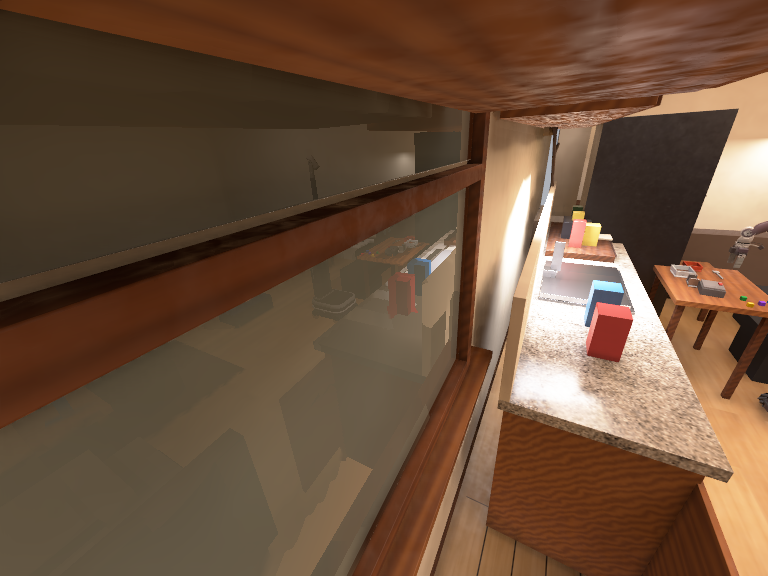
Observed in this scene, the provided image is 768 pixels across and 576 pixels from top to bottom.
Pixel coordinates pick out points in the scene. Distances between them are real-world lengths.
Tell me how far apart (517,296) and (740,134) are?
15.360 feet

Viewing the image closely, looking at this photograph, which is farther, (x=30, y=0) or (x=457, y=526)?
(x=457, y=526)

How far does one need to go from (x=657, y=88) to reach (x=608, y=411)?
1.111 m

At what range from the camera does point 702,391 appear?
235.4 centimetres

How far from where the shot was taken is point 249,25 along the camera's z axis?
0.124m

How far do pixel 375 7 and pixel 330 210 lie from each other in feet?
0.682

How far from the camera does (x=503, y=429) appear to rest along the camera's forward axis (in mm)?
1302

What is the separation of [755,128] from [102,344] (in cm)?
562.6

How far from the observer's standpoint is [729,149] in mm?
3526

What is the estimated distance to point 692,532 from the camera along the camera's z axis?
3.221 ft

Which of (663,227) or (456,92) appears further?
(663,227)

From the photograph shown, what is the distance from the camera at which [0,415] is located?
125mm

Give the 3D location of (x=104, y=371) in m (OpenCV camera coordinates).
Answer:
(-0.141, 0.042, 0.154)

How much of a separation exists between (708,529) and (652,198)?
252.9 cm

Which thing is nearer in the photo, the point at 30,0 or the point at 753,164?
the point at 30,0

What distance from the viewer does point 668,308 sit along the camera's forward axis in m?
3.463

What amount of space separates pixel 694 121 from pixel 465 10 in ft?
10.840

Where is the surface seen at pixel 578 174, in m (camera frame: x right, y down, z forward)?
(2.464, -1.438, 3.863)

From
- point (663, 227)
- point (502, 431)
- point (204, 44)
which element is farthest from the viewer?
point (663, 227)

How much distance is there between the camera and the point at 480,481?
1.826m

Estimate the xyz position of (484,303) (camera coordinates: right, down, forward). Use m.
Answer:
(0.482, 0.074, 1.463)

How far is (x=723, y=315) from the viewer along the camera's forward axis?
3.276m

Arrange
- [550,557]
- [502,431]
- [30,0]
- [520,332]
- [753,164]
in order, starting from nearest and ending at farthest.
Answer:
[30,0]
[520,332]
[502,431]
[550,557]
[753,164]
